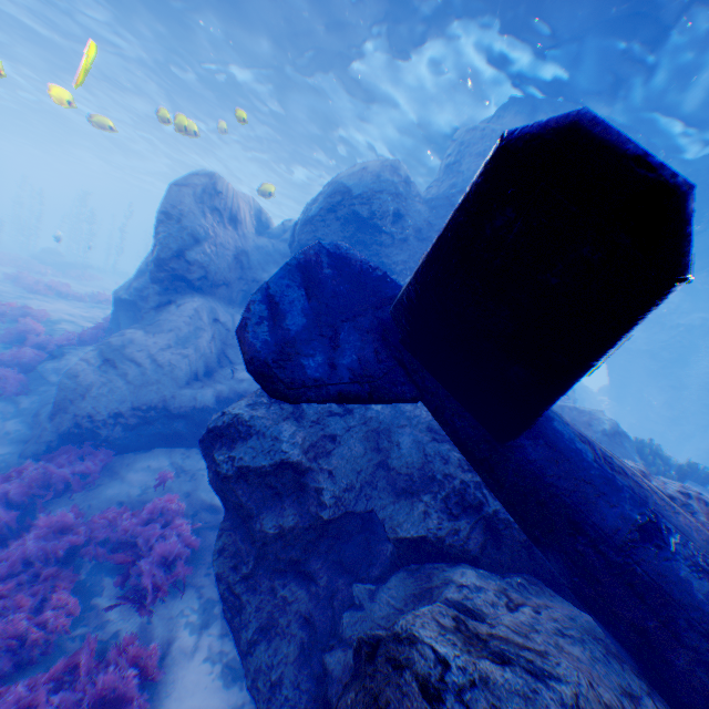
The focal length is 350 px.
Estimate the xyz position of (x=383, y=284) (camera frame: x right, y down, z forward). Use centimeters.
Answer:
(33, -78, 393)

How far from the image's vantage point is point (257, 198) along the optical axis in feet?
131

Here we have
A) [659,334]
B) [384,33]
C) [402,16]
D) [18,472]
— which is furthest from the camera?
[659,334]

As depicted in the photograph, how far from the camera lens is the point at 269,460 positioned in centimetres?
470

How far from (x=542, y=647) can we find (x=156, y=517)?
6746 mm

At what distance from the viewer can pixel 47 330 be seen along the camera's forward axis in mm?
13047

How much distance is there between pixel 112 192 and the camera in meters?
68.8

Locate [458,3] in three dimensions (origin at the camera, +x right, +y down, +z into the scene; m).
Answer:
(2.94, -9.94, 10.05)

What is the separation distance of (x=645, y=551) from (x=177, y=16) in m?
20.7

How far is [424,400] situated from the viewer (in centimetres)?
351

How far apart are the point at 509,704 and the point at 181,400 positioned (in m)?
8.55

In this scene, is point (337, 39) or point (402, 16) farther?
point (337, 39)

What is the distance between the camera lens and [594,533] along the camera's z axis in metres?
3.04

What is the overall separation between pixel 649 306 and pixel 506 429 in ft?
5.77

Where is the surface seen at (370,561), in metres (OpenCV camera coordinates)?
(0.23, 2.95, 5.07)

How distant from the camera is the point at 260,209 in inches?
536

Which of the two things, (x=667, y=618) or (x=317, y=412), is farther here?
(x=317, y=412)

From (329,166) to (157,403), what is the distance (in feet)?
71.0

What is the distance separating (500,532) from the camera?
433 cm

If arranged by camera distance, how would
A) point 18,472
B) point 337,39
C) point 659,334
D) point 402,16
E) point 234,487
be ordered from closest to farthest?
1. point 234,487
2. point 18,472
3. point 402,16
4. point 337,39
5. point 659,334

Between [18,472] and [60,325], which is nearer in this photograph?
[18,472]

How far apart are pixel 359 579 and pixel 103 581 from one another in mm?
4639

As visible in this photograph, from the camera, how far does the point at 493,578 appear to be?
3859mm
